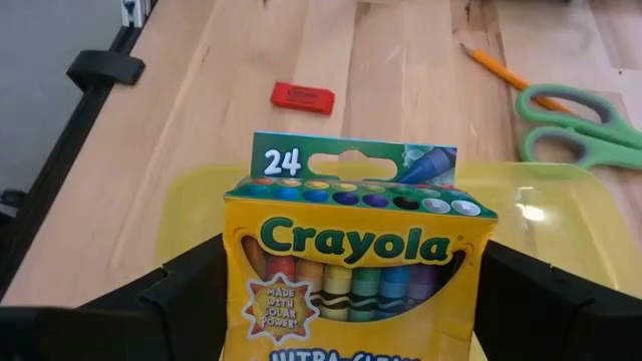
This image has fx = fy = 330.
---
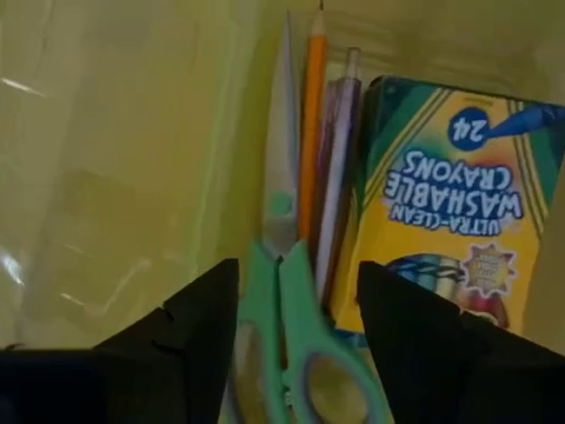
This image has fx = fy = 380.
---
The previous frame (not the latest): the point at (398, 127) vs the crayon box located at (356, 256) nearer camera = the crayon box located at (356, 256)
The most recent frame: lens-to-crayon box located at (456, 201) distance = 14.5 centimeters
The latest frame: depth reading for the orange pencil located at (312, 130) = 16.0 centimeters
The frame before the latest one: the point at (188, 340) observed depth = 6.9 centimeters
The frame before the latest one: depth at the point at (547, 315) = 6.6 centimeters
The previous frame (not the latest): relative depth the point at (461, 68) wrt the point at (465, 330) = 19.0 centimeters
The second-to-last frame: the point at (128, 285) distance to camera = 6.6 centimeters
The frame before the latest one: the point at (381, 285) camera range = 8.9 centimeters
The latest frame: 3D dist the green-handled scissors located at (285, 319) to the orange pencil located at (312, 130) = 8.0 centimeters
